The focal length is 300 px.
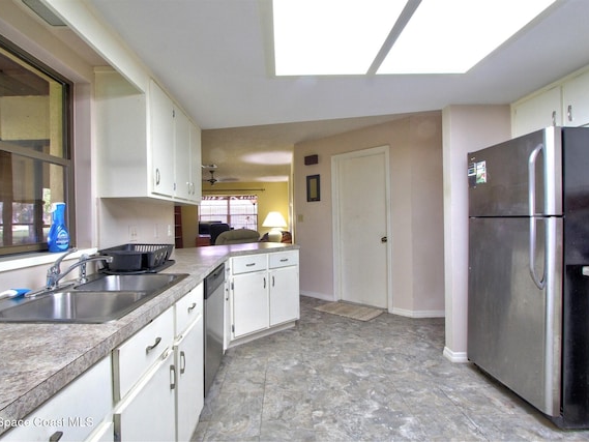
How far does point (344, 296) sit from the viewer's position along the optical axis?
403cm

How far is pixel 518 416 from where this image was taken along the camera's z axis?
171 cm

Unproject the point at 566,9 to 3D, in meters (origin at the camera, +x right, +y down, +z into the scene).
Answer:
(1.14, -0.89, 1.30)

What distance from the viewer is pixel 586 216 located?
1.61m

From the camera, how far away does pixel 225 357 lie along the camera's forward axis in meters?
2.41

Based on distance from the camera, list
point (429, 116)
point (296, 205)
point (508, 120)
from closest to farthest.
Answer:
point (508, 120) < point (429, 116) < point (296, 205)

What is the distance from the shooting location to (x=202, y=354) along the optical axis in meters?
1.64

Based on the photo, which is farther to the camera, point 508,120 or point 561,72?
point 508,120

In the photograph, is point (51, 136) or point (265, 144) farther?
point (265, 144)

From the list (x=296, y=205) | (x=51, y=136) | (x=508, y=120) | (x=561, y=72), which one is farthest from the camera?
(x=296, y=205)

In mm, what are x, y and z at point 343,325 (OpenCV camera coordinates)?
(500, 1087, 3141)

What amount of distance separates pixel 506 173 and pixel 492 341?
107 cm

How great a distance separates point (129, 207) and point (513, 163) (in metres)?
2.46

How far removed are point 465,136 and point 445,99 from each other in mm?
316

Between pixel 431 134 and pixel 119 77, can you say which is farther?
pixel 431 134

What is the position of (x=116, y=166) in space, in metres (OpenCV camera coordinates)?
(-1.05, -0.32, 1.74)

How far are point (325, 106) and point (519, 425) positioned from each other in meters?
2.31

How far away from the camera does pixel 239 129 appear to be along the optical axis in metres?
3.80

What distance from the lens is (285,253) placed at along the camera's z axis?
300 cm

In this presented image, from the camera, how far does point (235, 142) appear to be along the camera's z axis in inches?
174

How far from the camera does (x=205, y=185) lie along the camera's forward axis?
8796mm

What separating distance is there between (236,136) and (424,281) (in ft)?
9.81

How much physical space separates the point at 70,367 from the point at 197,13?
137cm
